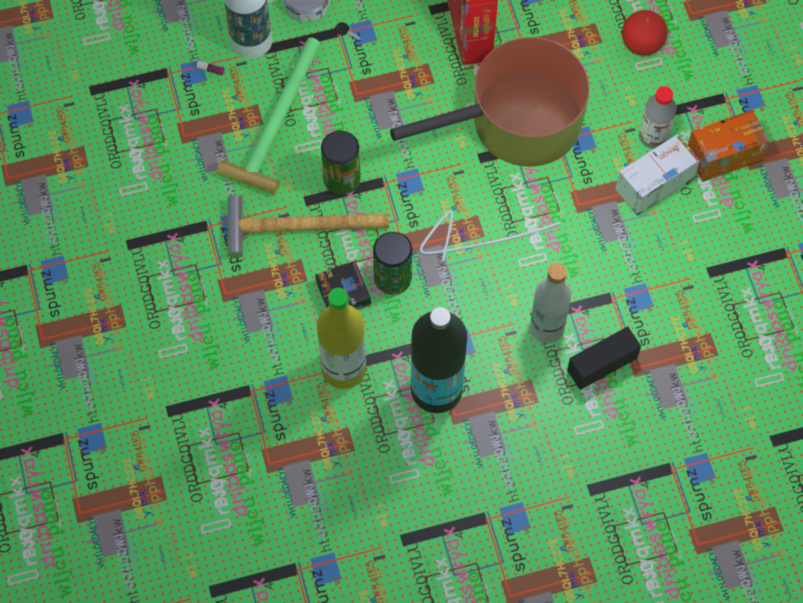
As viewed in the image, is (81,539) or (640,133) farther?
(640,133)

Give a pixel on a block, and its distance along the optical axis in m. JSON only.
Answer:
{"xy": [604, 358], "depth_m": 3.062}

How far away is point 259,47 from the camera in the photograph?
3333 millimetres

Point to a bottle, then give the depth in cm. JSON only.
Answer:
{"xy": [341, 342], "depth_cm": 292.4}

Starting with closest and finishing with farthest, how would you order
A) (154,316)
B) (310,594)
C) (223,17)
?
(310,594), (154,316), (223,17)

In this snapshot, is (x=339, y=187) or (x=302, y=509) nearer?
(x=302, y=509)

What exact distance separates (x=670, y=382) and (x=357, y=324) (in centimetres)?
56.3

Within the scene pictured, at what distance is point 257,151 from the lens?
3.252m

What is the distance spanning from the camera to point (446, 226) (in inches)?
126.88

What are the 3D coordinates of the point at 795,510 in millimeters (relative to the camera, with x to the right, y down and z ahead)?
(645, 342, 3017)

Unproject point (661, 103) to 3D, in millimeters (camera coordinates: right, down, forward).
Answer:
(446, -340, 3159)

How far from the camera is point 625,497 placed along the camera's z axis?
302.6 cm

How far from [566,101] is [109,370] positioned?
3.100ft

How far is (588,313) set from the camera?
3.157 metres

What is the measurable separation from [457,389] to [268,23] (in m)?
0.774

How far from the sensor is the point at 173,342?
3135 millimetres

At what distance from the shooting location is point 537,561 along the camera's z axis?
2983mm

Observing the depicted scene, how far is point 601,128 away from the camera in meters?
3.301

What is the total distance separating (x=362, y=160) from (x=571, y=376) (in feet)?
1.784
